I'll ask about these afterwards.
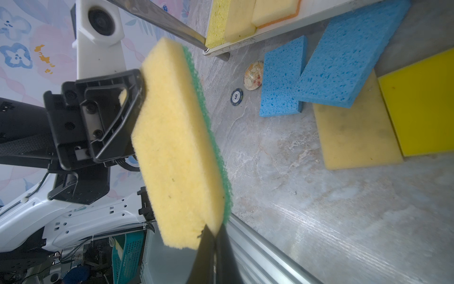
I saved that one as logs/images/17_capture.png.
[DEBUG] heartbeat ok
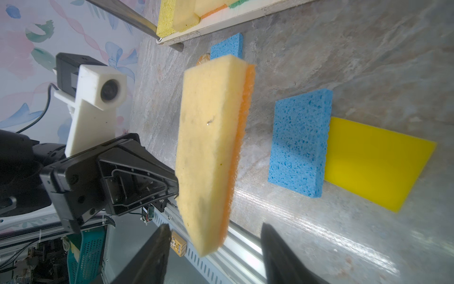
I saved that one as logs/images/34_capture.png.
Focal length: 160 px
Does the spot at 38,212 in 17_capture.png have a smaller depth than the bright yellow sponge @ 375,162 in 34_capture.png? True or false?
False.
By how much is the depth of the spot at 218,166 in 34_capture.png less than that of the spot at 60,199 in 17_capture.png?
14.2 cm.
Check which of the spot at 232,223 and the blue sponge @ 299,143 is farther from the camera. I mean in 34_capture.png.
The spot at 232,223.
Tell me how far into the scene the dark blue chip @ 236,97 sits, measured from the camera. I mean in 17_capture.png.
Roughly 38.7 cm.
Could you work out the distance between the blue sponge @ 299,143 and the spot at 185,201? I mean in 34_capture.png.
Roughly 16.1 cm.
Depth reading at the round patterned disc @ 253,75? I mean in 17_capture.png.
Roughly 34.6 cm.
